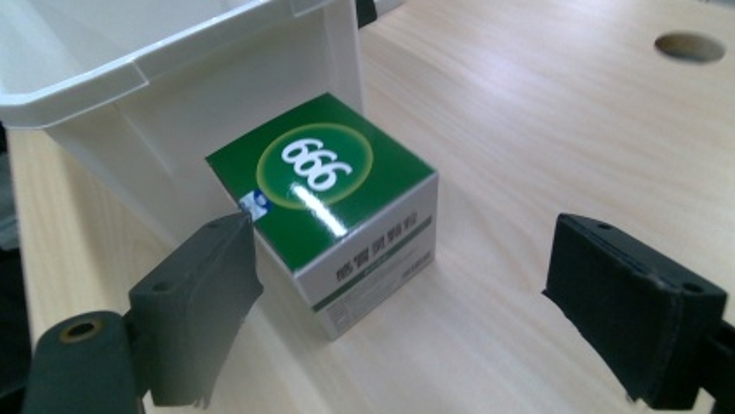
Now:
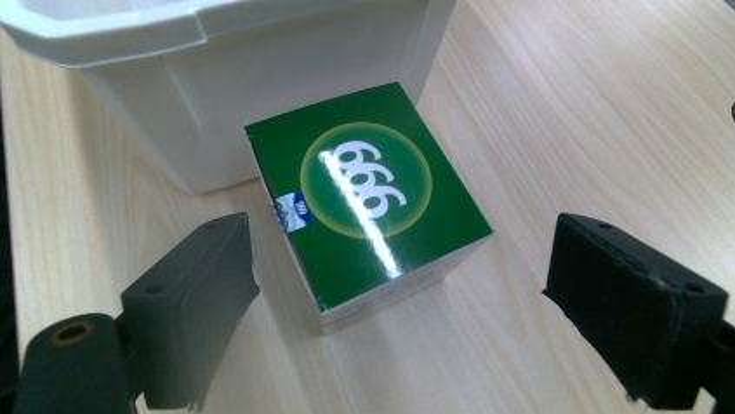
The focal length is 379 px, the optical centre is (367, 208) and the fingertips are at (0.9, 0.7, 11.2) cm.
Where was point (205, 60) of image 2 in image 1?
[157, 104]
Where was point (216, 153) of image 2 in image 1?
[193, 199]
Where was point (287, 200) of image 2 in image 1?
[248, 198]
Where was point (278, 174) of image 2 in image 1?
[238, 182]
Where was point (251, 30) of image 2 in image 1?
[185, 70]
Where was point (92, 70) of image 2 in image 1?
[63, 129]
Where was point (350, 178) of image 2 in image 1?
[299, 167]
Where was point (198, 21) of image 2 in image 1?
[137, 67]
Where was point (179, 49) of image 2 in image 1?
[128, 94]
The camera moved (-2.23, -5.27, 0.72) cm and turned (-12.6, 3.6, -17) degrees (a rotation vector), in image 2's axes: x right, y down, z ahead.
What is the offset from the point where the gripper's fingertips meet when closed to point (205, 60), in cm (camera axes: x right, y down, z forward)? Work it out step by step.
In image 1: (157, 104)
Lens distortion: small
Corrected for the turn = (157, 104) rotated by (12.6, -3.6, 17) degrees = (158, -71)
Disparity in y = -71 - 60 = -131 px
Pixels from centre = -71 - 208 = -279 px
Depth = (focal length * move down - pixels from centre * move ahead) / disparity = (379 * (-5.27) - (-279) * 0.72) / (-131) = (-1997.33 - (-200.88)) / (-131) = -1796.45 / (-131) = 13.7 cm
Right of the camera = (x - centre x) * depth / focal length = (205 - 367) * 13.7 / 379 = -5.9 cm
Down from the camera = (y - centre y) * depth / focal length = (60 - 208) * 13.7 / 379 = -5.3 cm
From the fingertips = (right, down, depth) - fingertips = (-5.9, -5.3, 13.7) - (0.9, 0.7, 11.2) = (-6.8, -6.0, 2.5) cm
Between the fingers? no
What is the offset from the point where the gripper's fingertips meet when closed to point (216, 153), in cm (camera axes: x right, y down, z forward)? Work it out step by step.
In image 1: (193, 199)
Lens distortion: small
Corrected for the turn = (193, 199) rotated by (12.6, -3.6, 17) degrees = (179, 54)
Disparity in y = 54 - 153 = -99 px
Pixels from centre = 54 - 208 = -154 px
Depth = (focal length * move down - pixels from centre * move ahead) / disparity = (379 * (-5.27) - (-154) * 0.72) / (-99) = (-1997.33 - (-110.88)) / (-99) = -1886.45 / (-99) = 19.1 cm
Right of the camera = (x - centre x) * depth / focal length = (216 - 367) * 19.1 / 379 = -7.6 cm
Down from the camera = (y - centre y) * depth / focal length = (153 - 208) * 19.1 / 379 = -2.8 cm
From the fingertips = (right, down, depth) - fingertips = (-7.6, -2.8, 19.1) - (0.9, 0.7, 11.2) = (-8.5, -3.5, 7.9) cm
Between the fingers? no
